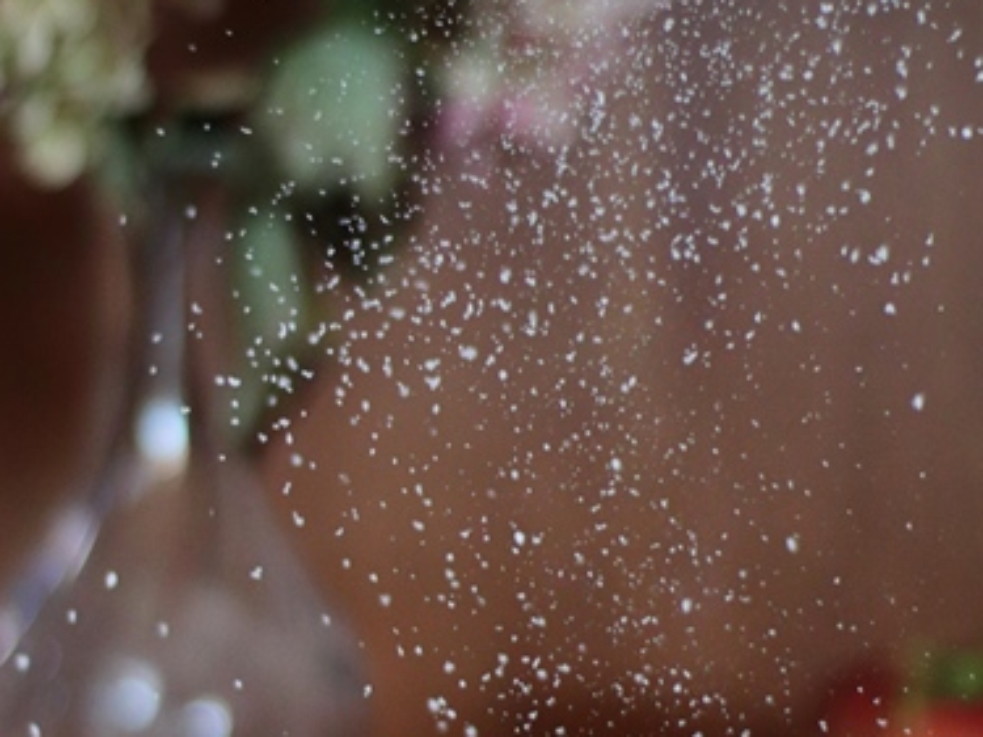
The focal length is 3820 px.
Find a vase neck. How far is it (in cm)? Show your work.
Pixel: (179, 323)
Opposite edges: (176, 465), (182, 177)
Size in pixels = sqrt((182 - 176)^2 + (465 - 177)^2) = 288 px
Actual size: about 6.1 cm
Depth = focal length * actual size / size in pixels = 3820 * 6.1 / 288 = 80.9 cm
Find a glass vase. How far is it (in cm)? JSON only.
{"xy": [166, 588], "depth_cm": 81.3}
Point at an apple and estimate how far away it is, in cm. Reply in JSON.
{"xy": [965, 735], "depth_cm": 89.6}
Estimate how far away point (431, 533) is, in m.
0.962
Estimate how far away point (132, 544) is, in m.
0.813
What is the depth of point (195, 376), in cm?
81.5
